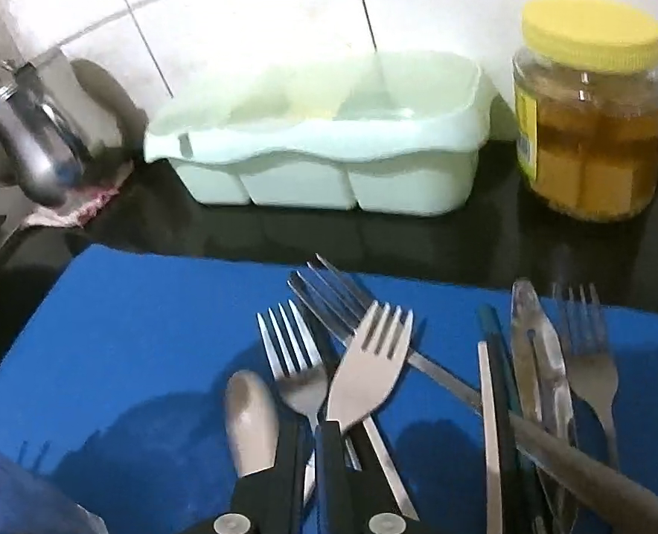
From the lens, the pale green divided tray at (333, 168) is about 261 mm away.
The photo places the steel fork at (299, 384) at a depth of 201 mm.
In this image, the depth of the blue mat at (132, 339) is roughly 257 mm.
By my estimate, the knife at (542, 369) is 175 mm from the camera.
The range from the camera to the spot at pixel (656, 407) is 151 mm.
